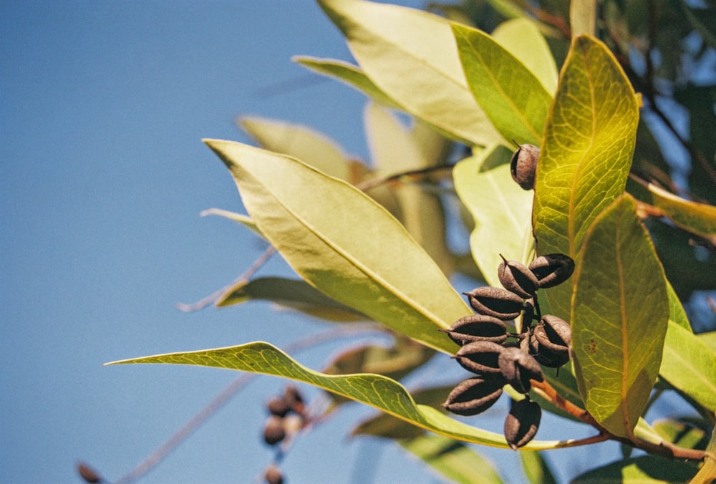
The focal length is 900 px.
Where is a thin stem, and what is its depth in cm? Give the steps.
Location: (608, 434)
Endpoints: (532, 386), (702, 459)
Apparent size = sqrt((702 - 532)**2 + (459 - 386)**2) = 185 px
Real size ~ 3.8 cm
Depth = focal length * real size / apparent size = 900 * 3.8 / 185 = 18.5 cm
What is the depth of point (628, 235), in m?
0.150
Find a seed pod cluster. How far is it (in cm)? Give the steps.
Location: (511, 347)
Endpoints: (505, 437), (535, 259)
Apparent size = sqrt((535 - 505)**2 + (437 - 259)**2) = 181 px
Real size ~ 3.4 cm
Depth = focal length * real size / apparent size = 900 * 3.4 / 181 = 16.9 cm
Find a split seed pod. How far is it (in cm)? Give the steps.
Location: (473, 396)
Endpoints: (444, 407), (505, 382)
Apparent size = sqrt((505 - 444)**2 + (407 - 382)**2) = 66 px
Real size ~ 1.2 cm
Depth = focal length * real size / apparent size = 900 * 1.2 / 66 = 16.4 cm
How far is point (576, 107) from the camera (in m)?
0.163
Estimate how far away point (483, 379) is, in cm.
16.7
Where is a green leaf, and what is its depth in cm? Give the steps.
Location: (340, 384)
Endpoints: (111, 363), (565, 445)
Apparent size = sqrt((565 - 111)**2 + (445 - 363)**2) = 461 px
Real size ~ 9.2 cm
Depth = focal length * real size / apparent size = 900 * 9.2 / 461 = 18.0 cm
